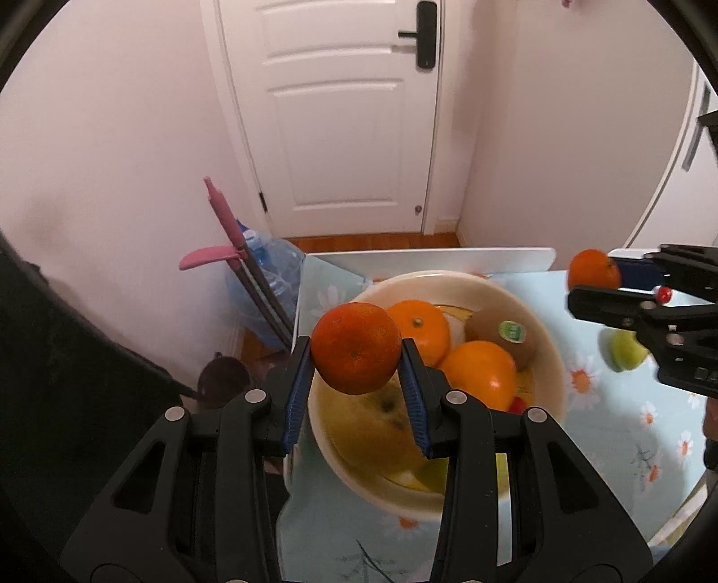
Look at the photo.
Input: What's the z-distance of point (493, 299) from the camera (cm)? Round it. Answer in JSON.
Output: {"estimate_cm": 22}
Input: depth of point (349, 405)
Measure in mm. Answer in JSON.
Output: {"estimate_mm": 142}
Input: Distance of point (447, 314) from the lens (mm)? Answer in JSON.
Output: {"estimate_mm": 240}
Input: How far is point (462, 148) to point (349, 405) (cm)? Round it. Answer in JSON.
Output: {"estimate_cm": 114}
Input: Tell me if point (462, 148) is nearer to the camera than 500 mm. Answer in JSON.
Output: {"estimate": false}
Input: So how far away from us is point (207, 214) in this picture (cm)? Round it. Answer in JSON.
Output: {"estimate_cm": 82}
